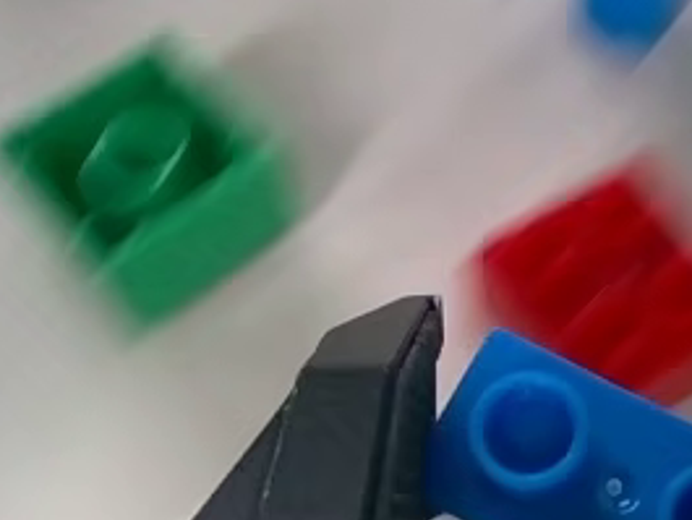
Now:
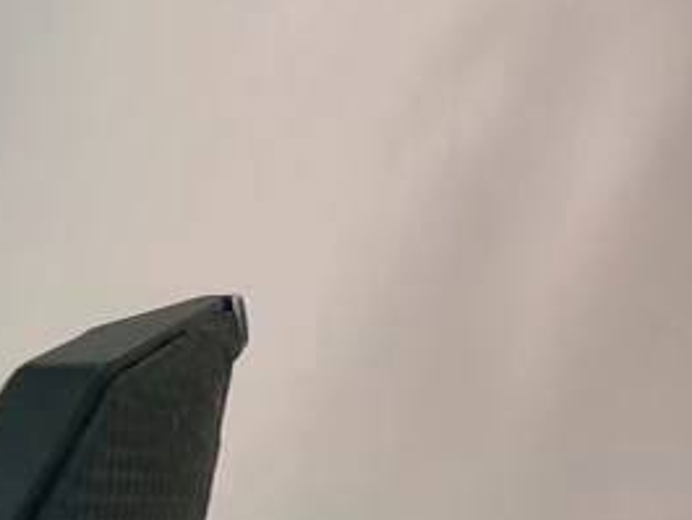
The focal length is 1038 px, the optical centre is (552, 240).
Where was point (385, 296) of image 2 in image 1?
out of view
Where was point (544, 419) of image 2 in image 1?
out of view
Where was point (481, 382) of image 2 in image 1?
out of view
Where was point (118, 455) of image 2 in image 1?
on the gripper
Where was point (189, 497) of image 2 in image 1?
on the gripper
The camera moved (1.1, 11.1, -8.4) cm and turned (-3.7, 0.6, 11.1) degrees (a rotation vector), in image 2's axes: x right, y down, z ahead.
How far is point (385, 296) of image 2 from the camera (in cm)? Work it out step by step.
Match in image 1: out of view, so can't triangulate
Depth by eye ~ 19.9 cm
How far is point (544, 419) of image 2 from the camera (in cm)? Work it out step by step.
Match in image 1: out of view, so can't triangulate
Depth by eye ~ 18.4 cm
